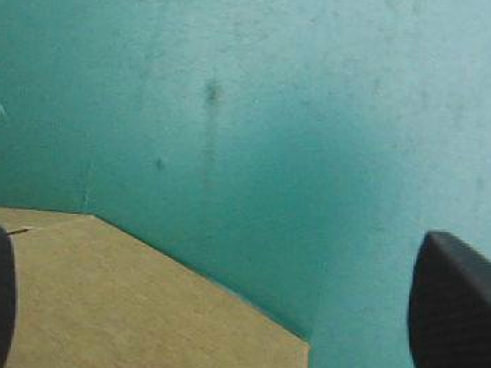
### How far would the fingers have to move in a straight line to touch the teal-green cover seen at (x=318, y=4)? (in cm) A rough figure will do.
19 centimeters

